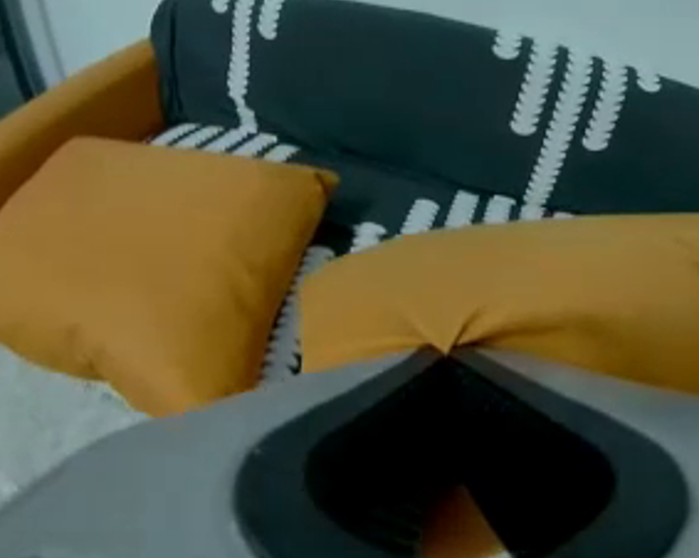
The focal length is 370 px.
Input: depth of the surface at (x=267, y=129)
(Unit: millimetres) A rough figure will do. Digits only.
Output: 770
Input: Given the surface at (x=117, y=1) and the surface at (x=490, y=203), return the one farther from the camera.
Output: surface at (x=117, y=1)
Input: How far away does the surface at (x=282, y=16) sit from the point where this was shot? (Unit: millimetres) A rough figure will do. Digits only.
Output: 597
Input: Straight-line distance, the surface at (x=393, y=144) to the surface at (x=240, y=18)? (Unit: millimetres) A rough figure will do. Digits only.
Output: 403
